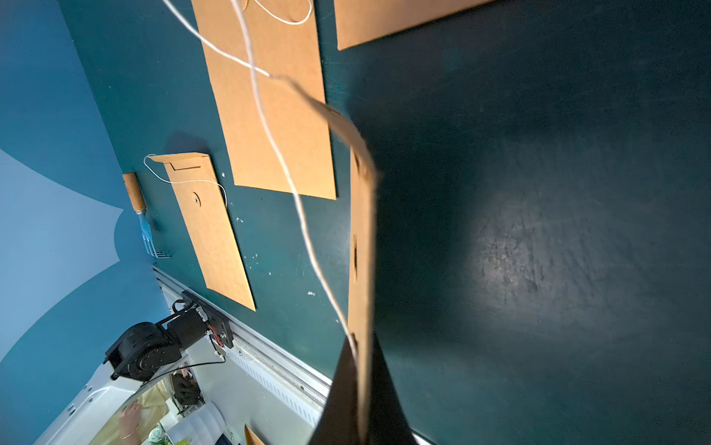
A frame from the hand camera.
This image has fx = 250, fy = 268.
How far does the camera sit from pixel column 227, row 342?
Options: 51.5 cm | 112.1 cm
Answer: 51.5 cm
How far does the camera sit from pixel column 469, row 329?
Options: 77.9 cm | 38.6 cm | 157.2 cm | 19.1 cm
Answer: 19.1 cm
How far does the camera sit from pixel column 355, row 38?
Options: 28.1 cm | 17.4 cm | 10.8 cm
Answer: 17.4 cm
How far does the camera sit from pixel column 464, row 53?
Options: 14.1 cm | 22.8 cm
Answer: 14.1 cm
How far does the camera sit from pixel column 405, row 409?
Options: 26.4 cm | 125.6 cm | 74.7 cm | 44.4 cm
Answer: 26.4 cm
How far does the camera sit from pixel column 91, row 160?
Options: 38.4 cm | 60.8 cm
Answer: 60.8 cm
